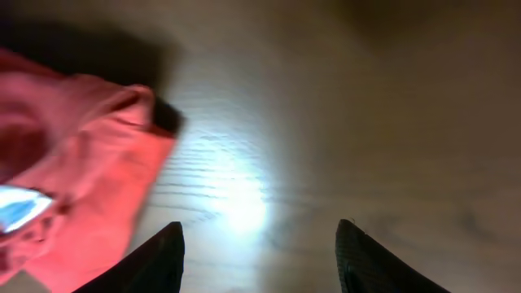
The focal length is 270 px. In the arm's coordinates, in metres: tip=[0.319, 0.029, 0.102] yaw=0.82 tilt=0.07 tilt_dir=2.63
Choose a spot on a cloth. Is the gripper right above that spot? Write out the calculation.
Cloth: pixel (85, 149)
Spot straight below the gripper: (261, 137)
Offset right in the image ≈ -0.107 m
Offset up in the image ≈ 0.007 m (measured parallel to the ground, though from here the point appears below the landing spot)
Image right, in the arm's axes = (cos(yaw), sin(yaw)) = (cos(0.82), sin(0.82)) = (0.682, 0.731)
Image up, in the arm's axes = (-sin(yaw), cos(yaw)) = (-0.731, 0.682)
Move = offset right × image right + offset up × image up = -0.107 × (0.682, 0.731) + 0.007 × (-0.731, 0.682) = (-0.078, -0.073) m
Goal = tip + move = (0.319, 0.029) + (-0.078, -0.073) = (0.241, -0.044) m
Distance to move = √((-0.078)² + (-0.073)²) = 0.107 m
Lined up (within 0.02 m)? 0.107 ≥ 0.02, so no
